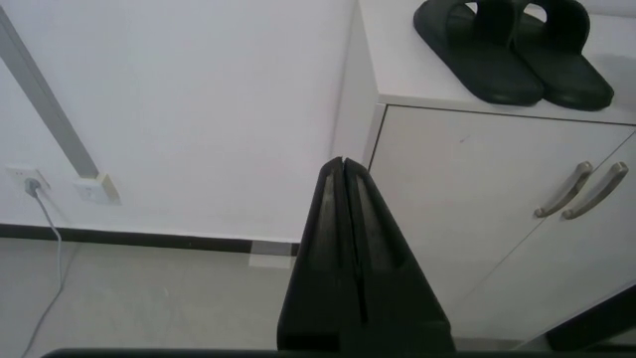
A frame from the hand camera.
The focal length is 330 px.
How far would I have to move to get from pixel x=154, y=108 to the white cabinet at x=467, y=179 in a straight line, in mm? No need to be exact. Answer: about 477 mm
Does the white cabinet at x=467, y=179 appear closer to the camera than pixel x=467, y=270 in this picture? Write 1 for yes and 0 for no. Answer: 1
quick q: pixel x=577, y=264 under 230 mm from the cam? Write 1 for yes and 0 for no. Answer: 0
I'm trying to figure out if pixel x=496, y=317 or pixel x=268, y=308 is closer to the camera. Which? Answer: pixel x=496, y=317
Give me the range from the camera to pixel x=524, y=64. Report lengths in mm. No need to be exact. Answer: about 261 mm
